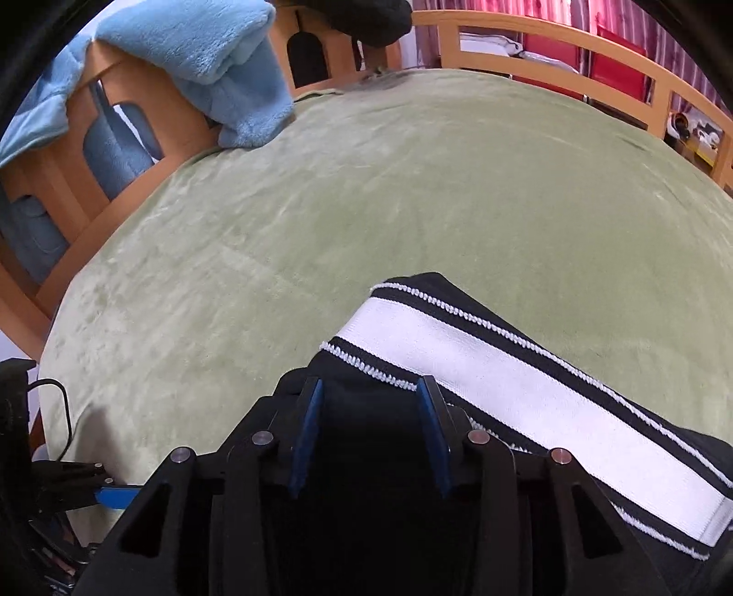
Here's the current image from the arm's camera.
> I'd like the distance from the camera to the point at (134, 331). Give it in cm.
~19.1 centimeters.
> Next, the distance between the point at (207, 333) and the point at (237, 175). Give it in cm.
~27.5 centimeters.
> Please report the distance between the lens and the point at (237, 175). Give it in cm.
~33.9 centimeters.
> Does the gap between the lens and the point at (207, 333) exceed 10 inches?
No.
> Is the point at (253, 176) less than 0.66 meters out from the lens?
Yes.
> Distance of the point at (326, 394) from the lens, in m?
~0.116 meters.
